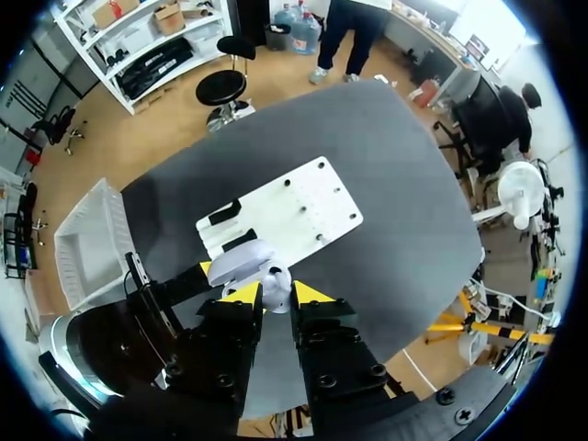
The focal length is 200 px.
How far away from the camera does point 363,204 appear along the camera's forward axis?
381mm

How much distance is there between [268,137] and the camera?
0.407m

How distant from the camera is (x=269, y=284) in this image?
110 mm

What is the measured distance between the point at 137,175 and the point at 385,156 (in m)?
1.607

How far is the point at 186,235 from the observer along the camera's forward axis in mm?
364

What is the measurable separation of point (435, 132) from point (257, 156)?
1955 mm

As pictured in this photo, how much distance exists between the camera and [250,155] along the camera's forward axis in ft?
1.306

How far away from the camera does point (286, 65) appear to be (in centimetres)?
141.7

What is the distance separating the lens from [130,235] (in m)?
0.358

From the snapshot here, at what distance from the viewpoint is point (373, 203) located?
382mm

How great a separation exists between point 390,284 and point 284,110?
0.464 m

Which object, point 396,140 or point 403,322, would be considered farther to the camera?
point 396,140

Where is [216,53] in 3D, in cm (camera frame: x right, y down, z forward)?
(-61.4, -147.6, 125.3)

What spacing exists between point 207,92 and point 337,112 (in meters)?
0.889

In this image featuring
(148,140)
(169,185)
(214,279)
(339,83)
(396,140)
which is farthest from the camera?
(339,83)

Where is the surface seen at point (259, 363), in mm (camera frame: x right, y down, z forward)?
(-49, 308, 312)

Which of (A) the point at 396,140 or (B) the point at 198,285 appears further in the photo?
(A) the point at 396,140

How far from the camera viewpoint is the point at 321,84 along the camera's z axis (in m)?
1.378

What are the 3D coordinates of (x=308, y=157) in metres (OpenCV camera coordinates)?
(0.053, -0.120, 0.399)

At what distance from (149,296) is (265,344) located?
0.293 m

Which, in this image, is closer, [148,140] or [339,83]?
[148,140]

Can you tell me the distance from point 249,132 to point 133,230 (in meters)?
0.360

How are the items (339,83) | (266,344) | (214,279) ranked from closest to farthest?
(214,279), (266,344), (339,83)
